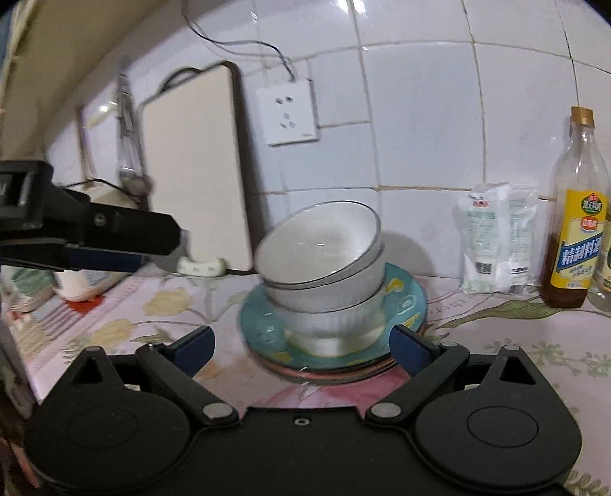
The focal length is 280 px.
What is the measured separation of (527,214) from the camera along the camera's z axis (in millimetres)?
272

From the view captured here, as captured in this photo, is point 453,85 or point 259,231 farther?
point 259,231

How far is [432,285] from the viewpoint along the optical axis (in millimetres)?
373

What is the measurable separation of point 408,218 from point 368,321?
19.9 centimetres

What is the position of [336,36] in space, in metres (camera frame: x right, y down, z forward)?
(0.048, -0.312, 0.292)

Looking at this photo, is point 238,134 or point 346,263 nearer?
point 346,263

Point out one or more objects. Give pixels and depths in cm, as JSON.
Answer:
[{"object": "flower-patterned desk", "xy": [497, 336], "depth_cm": 25.6}, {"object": "cutting board", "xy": [195, 168], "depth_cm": 45.7}, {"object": "teal plate", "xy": [411, 296], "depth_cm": 29.5}, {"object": "packet", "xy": [497, 237], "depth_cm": 29.2}]

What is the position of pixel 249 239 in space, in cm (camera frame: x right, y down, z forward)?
(-8.4, -4.1, 45.7)

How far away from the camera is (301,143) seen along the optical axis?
1.304 ft

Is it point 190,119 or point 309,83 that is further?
point 190,119

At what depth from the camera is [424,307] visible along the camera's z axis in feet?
0.849

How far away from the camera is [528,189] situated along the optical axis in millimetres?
263

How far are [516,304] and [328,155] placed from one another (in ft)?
1.098

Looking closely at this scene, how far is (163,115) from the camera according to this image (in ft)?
1.473

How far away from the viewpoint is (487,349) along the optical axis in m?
0.245

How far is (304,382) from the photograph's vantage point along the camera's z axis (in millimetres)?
260

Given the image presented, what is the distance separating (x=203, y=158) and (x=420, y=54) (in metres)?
0.374

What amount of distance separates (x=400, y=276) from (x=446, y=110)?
0.223 m
